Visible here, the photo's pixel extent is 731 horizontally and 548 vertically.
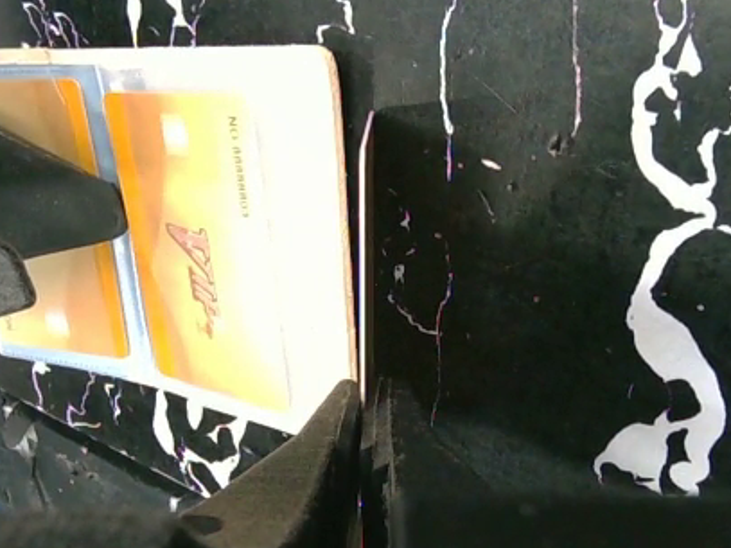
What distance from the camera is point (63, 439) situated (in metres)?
0.283

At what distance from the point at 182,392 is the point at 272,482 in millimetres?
144

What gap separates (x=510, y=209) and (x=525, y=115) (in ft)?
0.065

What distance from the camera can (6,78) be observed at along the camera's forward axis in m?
0.214

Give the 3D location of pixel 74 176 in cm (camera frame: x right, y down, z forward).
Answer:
(-8.1, -2.7, 20.3)

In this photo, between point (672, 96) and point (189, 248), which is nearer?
point (672, 96)

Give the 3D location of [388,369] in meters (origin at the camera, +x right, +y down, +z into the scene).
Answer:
(0.006, 0.025, 0.182)

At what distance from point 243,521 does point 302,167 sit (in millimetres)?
110

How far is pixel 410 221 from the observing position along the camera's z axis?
6.54 inches

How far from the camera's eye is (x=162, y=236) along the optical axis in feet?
0.661

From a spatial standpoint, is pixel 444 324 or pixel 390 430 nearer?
pixel 390 430

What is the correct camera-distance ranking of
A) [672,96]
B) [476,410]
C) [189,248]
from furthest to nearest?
[189,248], [476,410], [672,96]

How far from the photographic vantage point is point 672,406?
14.6 centimetres

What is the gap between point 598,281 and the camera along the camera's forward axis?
5.76 inches

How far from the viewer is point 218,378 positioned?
8.27 inches

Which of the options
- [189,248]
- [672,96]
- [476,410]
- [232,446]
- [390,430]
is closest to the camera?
[390,430]

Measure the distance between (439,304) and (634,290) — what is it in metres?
0.046

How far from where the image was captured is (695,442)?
0.146 meters

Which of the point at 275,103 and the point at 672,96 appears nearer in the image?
the point at 672,96

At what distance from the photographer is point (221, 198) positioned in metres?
0.185

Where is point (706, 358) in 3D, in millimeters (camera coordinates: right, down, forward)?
(70, 17, 139)

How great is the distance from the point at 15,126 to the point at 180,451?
0.115m

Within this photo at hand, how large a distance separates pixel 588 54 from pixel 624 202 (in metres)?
0.029
